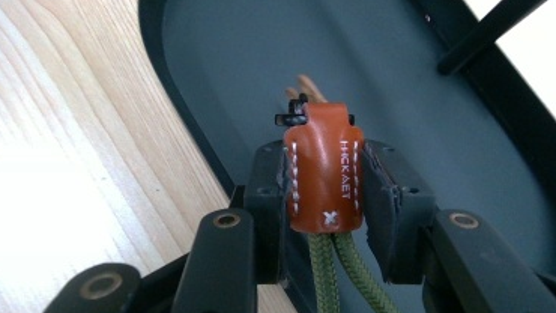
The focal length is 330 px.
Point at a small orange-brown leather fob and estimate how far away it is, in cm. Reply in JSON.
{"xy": [325, 142], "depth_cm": 9.5}
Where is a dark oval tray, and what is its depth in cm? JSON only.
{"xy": [245, 27], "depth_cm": 19.7}
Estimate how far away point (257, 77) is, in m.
0.192
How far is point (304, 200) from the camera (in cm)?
9.5
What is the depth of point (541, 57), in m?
0.197
